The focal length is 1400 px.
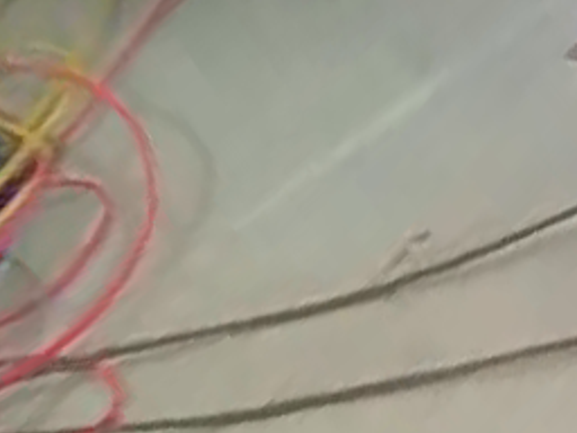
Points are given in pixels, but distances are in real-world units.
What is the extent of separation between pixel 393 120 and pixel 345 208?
0.058m

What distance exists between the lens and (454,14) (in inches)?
20.13

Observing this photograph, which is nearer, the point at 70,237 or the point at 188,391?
the point at 188,391

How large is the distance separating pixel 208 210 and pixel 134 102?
0.266 feet

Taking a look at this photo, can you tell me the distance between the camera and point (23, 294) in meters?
0.397

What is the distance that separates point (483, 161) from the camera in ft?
1.386

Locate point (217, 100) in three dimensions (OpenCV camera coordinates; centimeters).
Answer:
(-2.4, -3.9, 47.5)

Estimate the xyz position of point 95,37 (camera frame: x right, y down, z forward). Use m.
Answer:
(-0.072, -0.068, 0.533)

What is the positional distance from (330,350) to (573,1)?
207 mm

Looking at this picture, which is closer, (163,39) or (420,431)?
(420,431)

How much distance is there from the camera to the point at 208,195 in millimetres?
429

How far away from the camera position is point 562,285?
1.217 feet

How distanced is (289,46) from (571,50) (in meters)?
0.102

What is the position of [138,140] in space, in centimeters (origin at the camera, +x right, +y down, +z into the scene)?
(-4.9, -2.5, 46.6)

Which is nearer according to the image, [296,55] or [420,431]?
[420,431]

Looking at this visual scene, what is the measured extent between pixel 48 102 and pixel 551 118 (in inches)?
6.79

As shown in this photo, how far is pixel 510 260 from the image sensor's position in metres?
0.378

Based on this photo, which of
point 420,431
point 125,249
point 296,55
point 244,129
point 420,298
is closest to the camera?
point 420,431

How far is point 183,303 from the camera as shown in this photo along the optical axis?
1.274 ft

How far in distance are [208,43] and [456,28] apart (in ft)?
0.306

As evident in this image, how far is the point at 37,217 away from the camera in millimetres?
417

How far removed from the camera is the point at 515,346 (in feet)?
1.160

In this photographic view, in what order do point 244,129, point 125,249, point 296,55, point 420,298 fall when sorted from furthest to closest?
point 296,55
point 244,129
point 125,249
point 420,298
